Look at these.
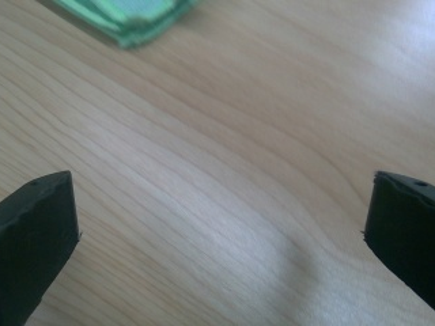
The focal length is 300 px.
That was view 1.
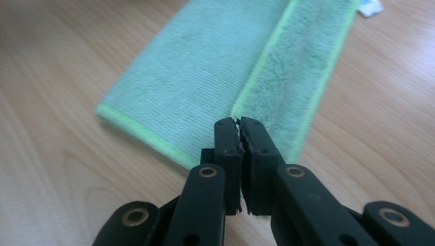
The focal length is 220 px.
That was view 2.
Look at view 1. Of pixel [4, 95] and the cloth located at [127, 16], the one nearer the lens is pixel [4, 95].
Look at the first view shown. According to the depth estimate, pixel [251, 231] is 12.6 cm from the camera.
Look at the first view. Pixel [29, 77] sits 14.9 cm from the camera.
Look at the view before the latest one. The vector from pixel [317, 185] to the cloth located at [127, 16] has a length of 13.8 cm.
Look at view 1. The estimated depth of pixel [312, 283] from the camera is 12.0 cm.
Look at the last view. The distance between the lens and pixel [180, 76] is 15.8 cm.
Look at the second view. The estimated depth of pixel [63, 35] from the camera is 17.8 cm.
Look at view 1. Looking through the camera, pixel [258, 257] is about 12.2 cm away.
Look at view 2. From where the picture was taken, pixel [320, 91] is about 15.4 cm away.
